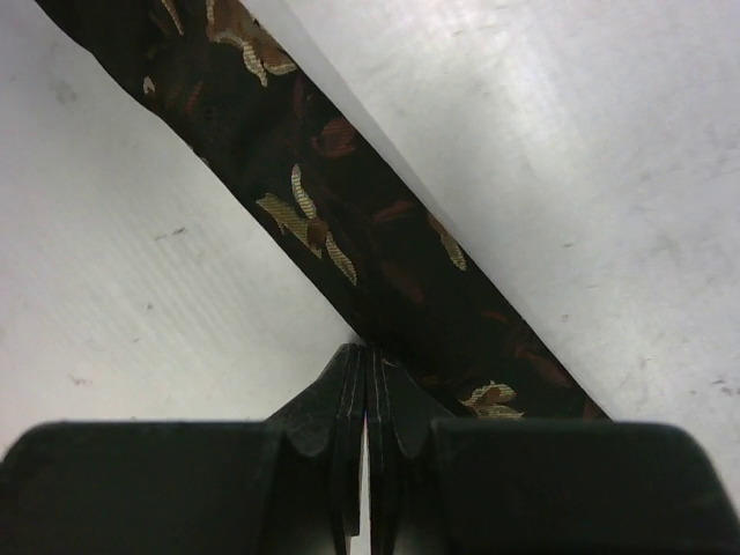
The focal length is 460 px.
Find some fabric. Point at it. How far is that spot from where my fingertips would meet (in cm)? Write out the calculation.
Where the fingertips would meet: at (358, 333), depth ~ 14.9 cm
Fabric: at (197, 60), depth ~ 12.3 cm
Forward = object depth - fingertip depth = 12.3 - 14.9 = -2.6 cm
Right of the fingertips ~ -4.4 cm
Down from the fingertips ~ -7.8 cm
Total distance = sqrt(forward**2 + right**2 + down**2) = sqrt((-2.6)**2 + (-4.4)**2 + (-7.8)**2) = 9.3 cm
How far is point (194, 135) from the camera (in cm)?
13.2
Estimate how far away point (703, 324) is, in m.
0.134
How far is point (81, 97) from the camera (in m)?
0.135
